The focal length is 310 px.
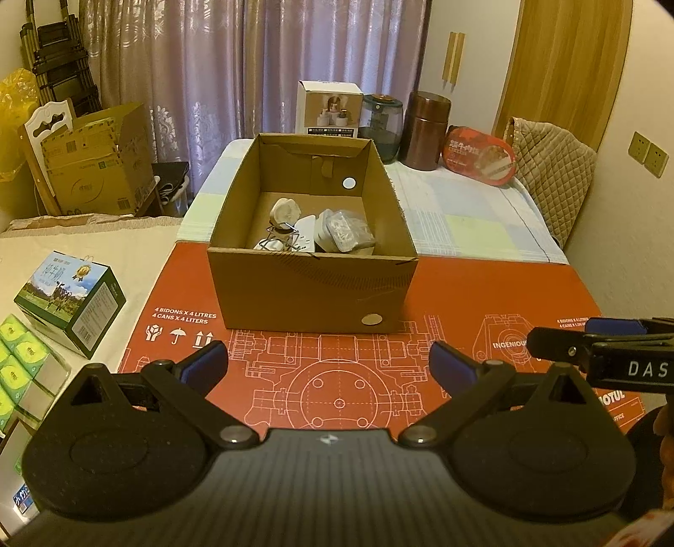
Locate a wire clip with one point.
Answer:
(276, 236)

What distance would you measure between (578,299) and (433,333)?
1.158ft

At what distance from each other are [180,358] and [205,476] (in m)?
0.34

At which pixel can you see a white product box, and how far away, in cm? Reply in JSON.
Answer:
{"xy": [329, 110], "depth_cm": 64.9}

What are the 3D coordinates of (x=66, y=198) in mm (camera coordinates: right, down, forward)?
(-1086, -288, 938)

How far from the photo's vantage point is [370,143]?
55.3 cm

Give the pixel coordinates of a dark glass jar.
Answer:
(381,126)

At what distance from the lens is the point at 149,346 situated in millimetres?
346

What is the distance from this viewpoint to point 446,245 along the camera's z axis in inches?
21.67

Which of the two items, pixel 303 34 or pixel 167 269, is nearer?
pixel 167 269

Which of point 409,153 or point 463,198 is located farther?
point 409,153

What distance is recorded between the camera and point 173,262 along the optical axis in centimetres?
45.9

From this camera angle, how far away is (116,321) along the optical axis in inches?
26.15

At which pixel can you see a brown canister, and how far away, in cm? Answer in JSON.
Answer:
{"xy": [426, 131], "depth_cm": 70.6}

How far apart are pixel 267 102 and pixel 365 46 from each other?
0.58 metres

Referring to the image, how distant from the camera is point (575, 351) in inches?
5.12

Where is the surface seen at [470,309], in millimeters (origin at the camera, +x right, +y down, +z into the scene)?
(213, 63, 442)

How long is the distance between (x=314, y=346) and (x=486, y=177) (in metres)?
0.67

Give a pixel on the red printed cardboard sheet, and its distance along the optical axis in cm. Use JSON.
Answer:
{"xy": [337, 379], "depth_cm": 34.8}

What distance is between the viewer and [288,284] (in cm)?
32.8

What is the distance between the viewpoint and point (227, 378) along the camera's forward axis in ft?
1.09

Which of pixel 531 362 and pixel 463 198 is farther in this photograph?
pixel 463 198

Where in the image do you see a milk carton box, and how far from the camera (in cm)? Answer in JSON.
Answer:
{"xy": [70, 299], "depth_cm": 54.7}
